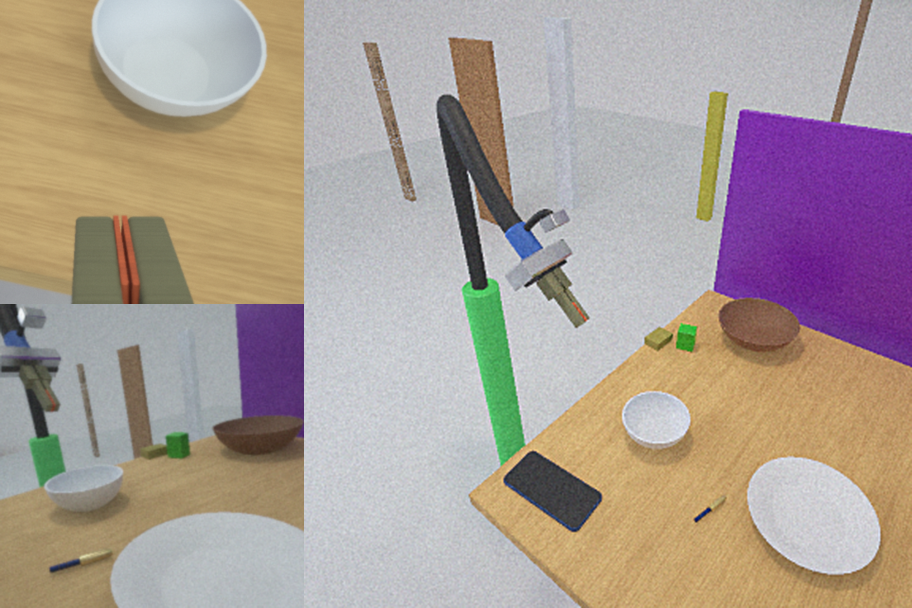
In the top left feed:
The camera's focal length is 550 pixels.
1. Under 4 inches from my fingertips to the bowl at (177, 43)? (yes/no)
No
